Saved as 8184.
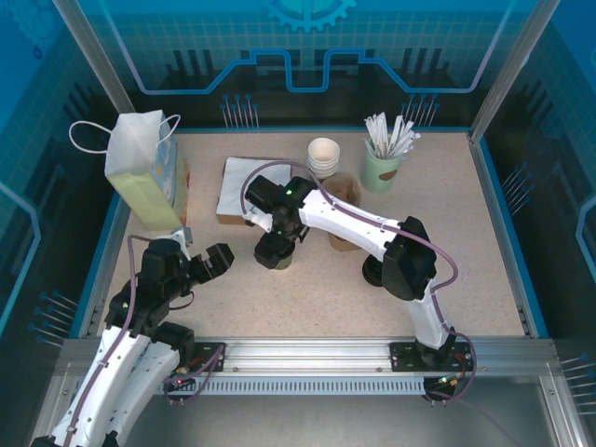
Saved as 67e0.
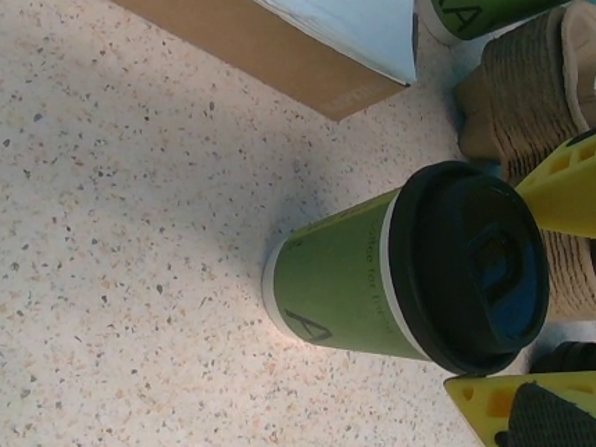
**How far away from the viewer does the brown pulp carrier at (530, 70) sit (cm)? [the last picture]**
Approximately 37.6 centimeters

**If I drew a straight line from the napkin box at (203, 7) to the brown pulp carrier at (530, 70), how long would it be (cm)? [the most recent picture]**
Approximately 23.2 centimeters

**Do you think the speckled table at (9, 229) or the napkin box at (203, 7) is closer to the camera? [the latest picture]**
The speckled table

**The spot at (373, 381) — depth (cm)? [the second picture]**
Approximately 33.6 centimeters

